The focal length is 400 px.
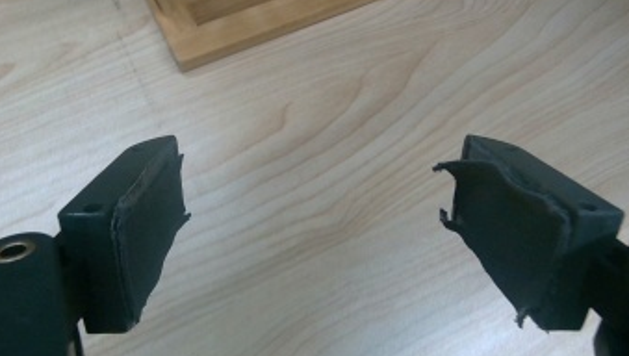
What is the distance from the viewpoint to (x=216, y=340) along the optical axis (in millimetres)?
182

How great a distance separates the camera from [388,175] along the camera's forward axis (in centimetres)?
22.3

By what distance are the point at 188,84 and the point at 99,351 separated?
0.477ft

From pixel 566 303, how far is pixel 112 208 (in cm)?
8.7

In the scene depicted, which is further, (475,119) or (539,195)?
(475,119)

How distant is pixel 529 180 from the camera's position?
0.084m

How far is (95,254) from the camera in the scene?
0.071 meters

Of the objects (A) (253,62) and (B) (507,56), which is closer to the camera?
(A) (253,62)

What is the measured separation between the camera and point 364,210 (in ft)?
0.701

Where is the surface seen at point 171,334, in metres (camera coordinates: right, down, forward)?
(-0.065, 0.072, 0.181)

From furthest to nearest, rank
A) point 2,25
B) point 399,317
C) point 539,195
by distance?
point 2,25 → point 399,317 → point 539,195

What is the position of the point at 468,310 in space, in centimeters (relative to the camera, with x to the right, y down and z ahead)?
(7.5, 6.5, 20.0)

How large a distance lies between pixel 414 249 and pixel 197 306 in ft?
0.363

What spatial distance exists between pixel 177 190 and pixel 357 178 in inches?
5.15

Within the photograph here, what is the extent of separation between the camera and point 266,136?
223 mm

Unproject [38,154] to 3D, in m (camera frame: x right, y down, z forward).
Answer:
(-0.147, -0.012, 0.205)

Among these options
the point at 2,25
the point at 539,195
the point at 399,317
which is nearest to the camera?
the point at 539,195

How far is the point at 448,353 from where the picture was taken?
0.192 m

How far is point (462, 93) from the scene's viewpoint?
249mm

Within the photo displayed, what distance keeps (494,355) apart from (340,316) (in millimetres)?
74

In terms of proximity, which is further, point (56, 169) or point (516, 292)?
point (56, 169)

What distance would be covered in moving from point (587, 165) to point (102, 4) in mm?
309

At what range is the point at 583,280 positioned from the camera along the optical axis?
7.7 cm
